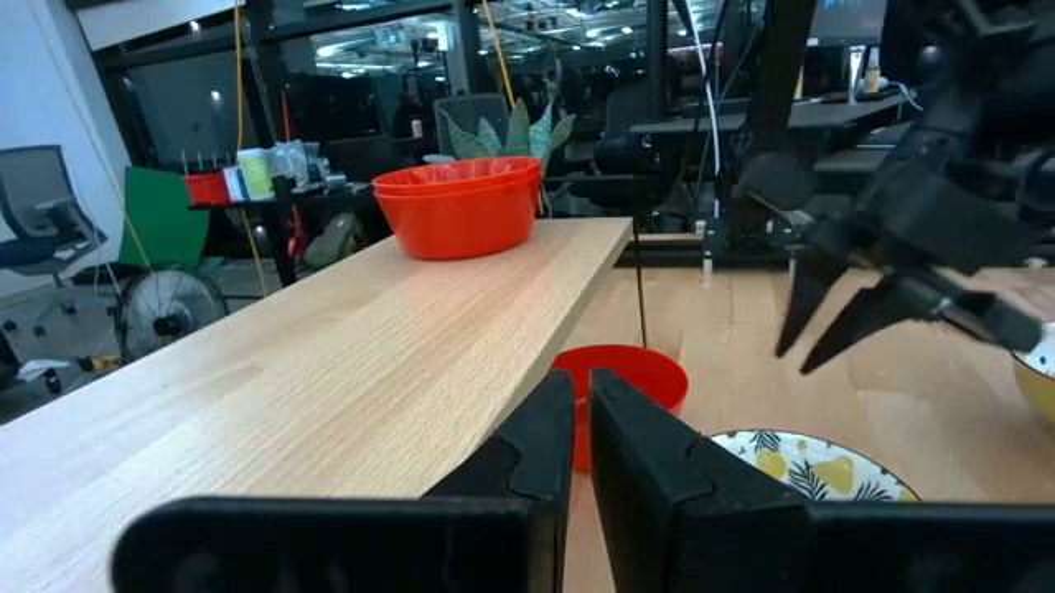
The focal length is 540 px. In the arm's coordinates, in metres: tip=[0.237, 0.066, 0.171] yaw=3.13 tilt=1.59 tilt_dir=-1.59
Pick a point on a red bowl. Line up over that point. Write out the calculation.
Red bowl: pixel (455, 224)
Spot straight below the gripper: (592, 567)
Error right in the image ≈ -0.062 m
Error up in the image ≈ 0.255 m
Image right, in the arm's axes = (cos(yaw), sin(yaw)) = (cos(3.13), sin(3.13)) = (-1.000, 0.012)
Image up, in the arm's axes = (-sin(yaw), cos(yaw)) = (-0.012, -1.000)
Move = error right × image right + error up × image up = -0.062 × (-1.000, 0.012) + 0.255 × (-0.012, -1.000) = (0.059, -0.256) m
New position = tip + move = (0.237, 0.066) + (0.059, -0.256) = (0.296, -0.190) m
Length of the move = √(0.059² + (-0.256)²) = 0.263 m
Lined up to begin with (within 0.02 m)? 0.263 ≥ 0.02, so no
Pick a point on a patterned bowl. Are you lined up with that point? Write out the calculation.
Patterned bowl: pixel (826, 470)
Spot straight below the gripper: (592, 567)
Error right in the image ≈ 0.135 m
Error up in the image ≈ 0.143 m
Image right, in the arm's axes = (cos(yaw), sin(yaw)) = (cos(3.13), sin(3.13)) = (-1.000, 0.012)
Image up, in the arm's axes = (-sin(yaw), cos(yaw)) = (-0.012, -1.000)
Move = error right × image right + error up × image up = 0.135 × (-1.000, 0.012) + 0.143 × (-0.012, -1.000) = (-0.137, -0.141) m
New position = tip + move = (0.237, 0.066) + (-0.137, -0.141) = (0.100, -0.075) m
Length of the move = √((-0.137)² + (-0.141)²) = 0.197 m
Lined up (within 0.02 m)? 0.197 ≥ 0.02, so no
